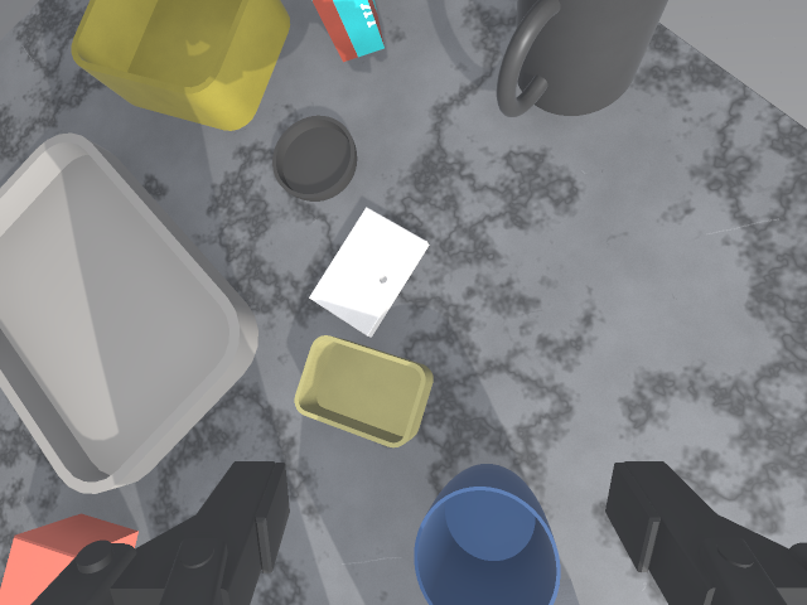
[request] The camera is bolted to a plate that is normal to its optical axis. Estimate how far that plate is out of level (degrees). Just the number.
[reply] 15
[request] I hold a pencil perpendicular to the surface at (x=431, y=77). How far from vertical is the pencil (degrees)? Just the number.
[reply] 0
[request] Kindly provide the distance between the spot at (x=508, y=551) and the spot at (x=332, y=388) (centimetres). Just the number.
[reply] 14
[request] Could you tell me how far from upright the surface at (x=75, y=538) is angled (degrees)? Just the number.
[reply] 0
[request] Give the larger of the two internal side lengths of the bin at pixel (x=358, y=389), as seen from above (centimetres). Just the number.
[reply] 6
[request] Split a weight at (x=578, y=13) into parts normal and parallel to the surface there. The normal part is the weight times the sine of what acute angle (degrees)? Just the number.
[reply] 0
